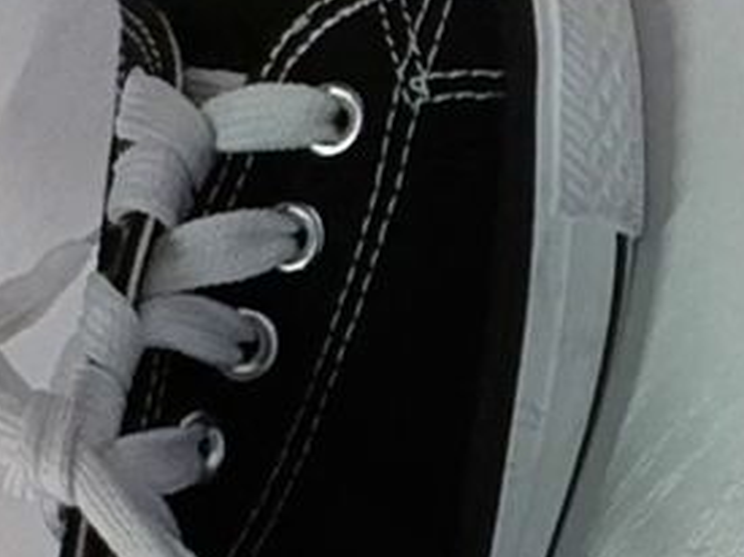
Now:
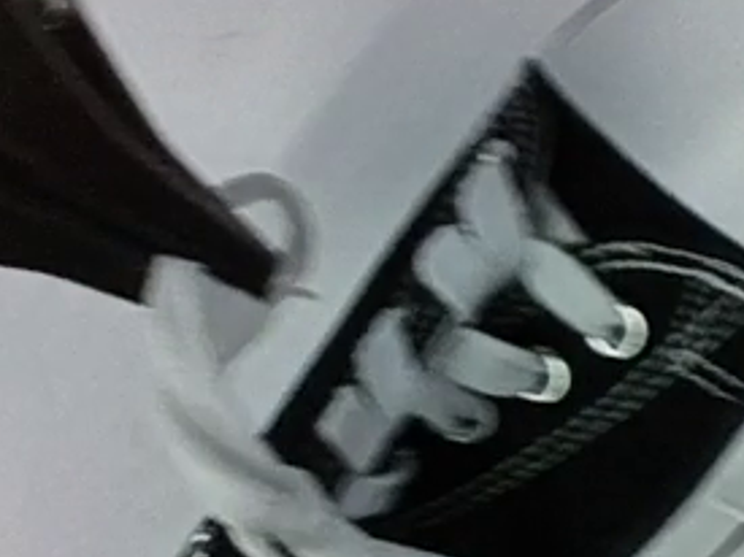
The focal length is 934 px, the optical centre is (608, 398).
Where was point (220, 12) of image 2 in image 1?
out of view
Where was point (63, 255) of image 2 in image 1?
moved
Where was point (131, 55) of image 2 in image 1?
out of view
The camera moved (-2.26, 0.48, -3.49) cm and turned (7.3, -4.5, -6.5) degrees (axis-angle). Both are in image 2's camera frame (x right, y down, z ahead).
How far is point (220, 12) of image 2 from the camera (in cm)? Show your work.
In image 1: out of view, so can't triangulate
Depth by eye ≈ 28.6 cm
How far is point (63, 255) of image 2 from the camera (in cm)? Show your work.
In image 1: it moved, so can't triangulate
Depth by eye ≈ 11.9 cm
